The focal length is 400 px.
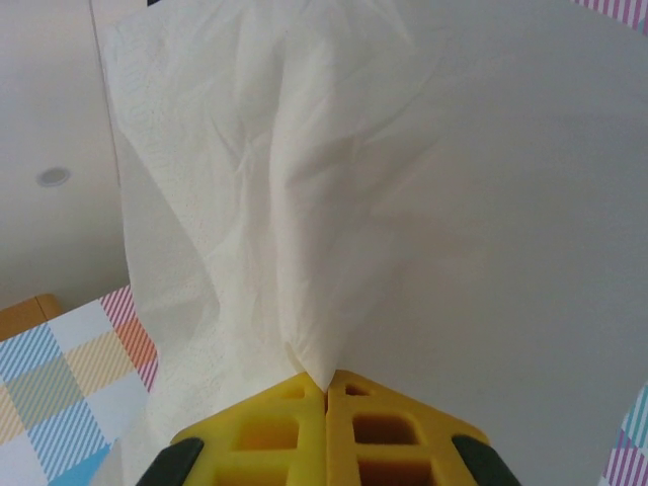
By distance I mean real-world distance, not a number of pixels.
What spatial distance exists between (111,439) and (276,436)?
2.392 feet

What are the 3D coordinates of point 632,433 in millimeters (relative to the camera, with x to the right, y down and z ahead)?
(435, 263, 549)

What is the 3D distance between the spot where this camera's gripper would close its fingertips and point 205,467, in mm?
41

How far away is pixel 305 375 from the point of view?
0.278 feet

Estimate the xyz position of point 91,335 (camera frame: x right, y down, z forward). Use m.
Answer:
(-0.410, 0.165, 0.712)

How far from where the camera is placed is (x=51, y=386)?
0.66 m

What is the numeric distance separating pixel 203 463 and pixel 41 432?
2.488ft

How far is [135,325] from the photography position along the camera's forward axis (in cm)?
74.3

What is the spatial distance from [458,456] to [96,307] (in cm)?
81.0

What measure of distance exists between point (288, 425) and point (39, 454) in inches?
29.59

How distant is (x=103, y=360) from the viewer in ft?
2.29

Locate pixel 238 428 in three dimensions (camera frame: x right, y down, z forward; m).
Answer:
(-0.014, 0.031, 0.067)

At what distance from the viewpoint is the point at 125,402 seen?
68.1cm

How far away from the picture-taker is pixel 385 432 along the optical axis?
7.1 cm

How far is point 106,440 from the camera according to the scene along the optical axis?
64.8 cm

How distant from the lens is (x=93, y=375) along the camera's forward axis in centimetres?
68.4

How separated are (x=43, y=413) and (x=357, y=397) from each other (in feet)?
2.50

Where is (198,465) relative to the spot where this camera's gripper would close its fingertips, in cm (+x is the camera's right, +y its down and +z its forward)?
(-1.9, -0.4, -3.7)

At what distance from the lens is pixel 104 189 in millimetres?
2134
